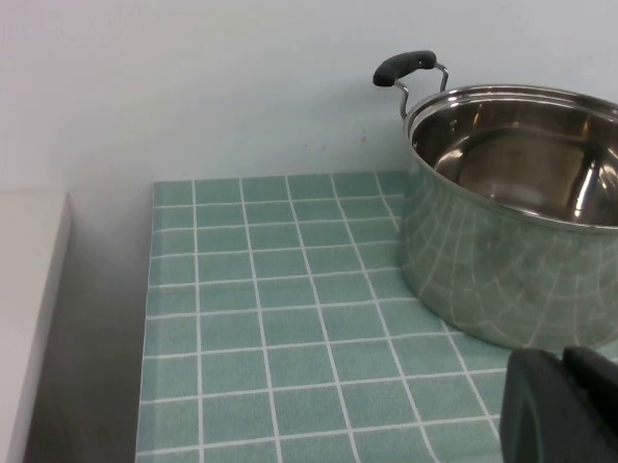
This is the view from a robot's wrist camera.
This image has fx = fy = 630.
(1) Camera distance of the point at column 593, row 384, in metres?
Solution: Somewhere near 0.096 m.
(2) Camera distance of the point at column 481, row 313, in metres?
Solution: Somewhere near 0.479 m.
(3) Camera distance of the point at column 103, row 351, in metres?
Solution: Somewhere near 0.790 m.
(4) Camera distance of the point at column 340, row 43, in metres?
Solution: Somewhere near 0.605 m.
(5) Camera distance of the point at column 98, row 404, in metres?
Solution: Somewhere near 0.848 m.
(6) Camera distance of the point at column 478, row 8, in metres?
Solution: Somewhere near 0.607 m.
